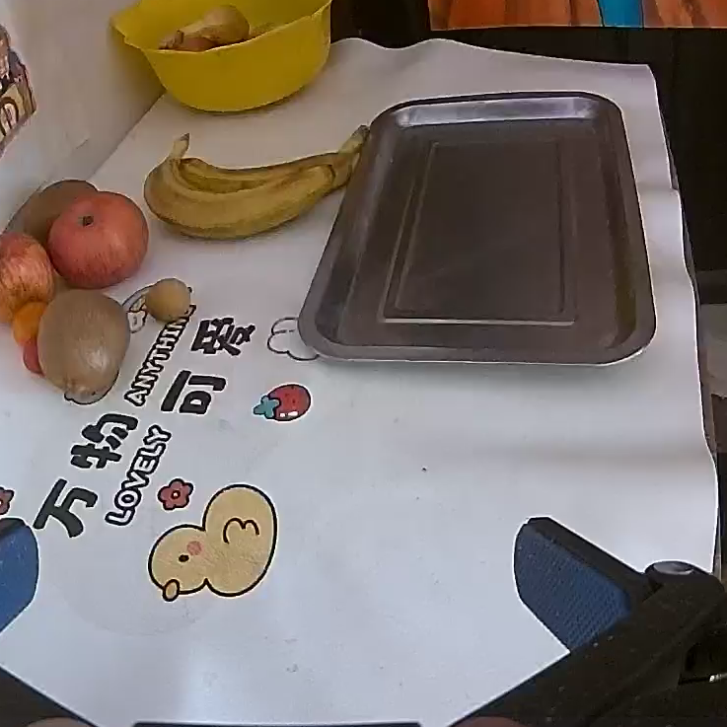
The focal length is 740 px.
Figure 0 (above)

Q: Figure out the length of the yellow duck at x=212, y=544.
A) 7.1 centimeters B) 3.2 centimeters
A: A
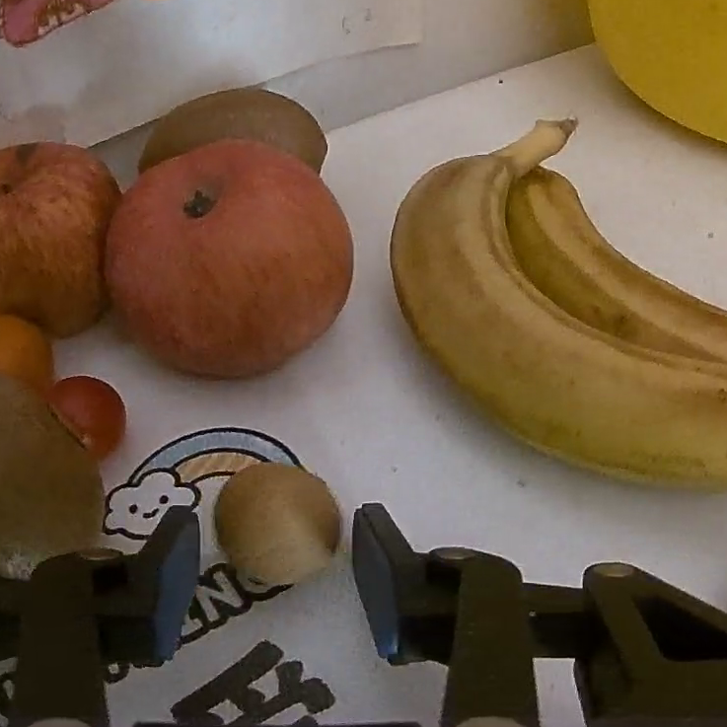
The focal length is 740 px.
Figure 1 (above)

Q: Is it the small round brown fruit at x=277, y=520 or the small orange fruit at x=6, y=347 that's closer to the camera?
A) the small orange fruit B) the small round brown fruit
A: B
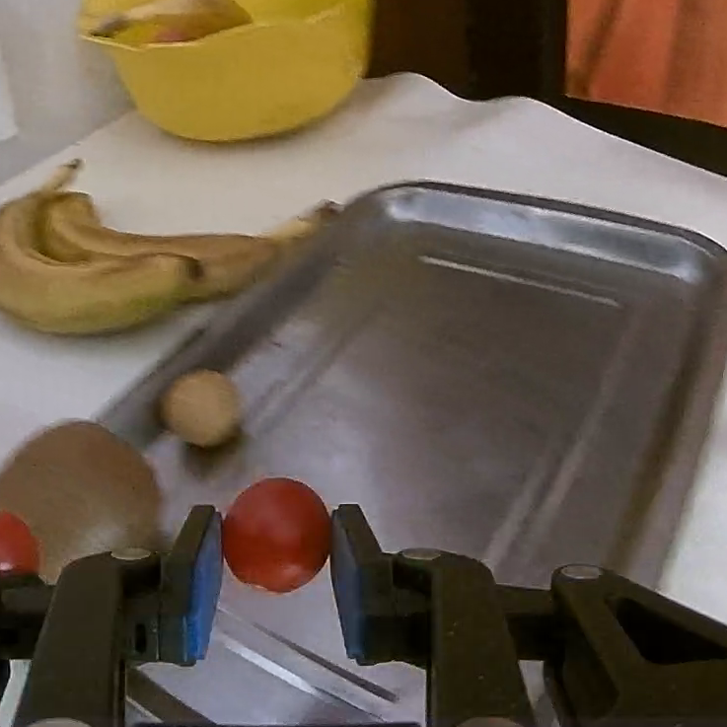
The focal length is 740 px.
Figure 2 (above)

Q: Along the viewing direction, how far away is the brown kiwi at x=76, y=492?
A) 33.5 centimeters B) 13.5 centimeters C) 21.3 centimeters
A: C
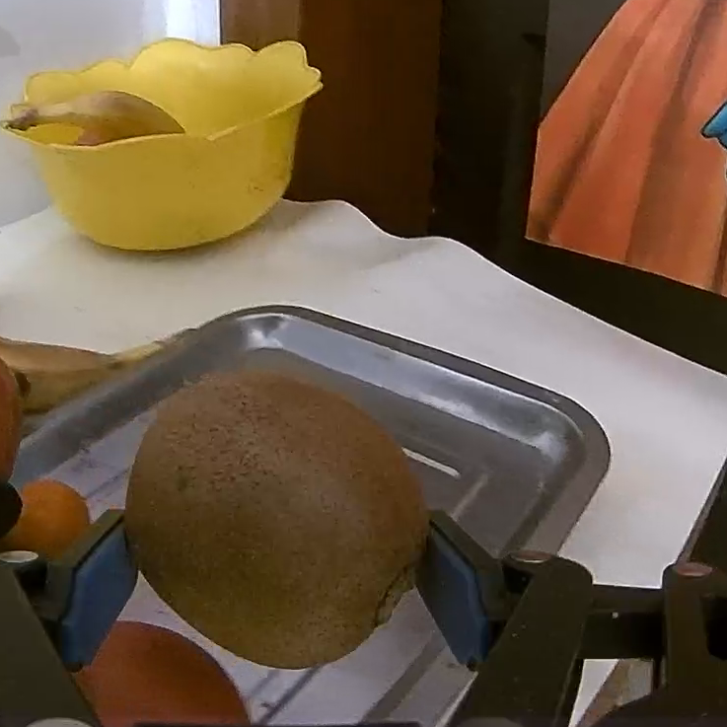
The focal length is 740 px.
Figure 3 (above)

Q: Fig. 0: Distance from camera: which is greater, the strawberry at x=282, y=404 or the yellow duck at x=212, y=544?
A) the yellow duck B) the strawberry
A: B
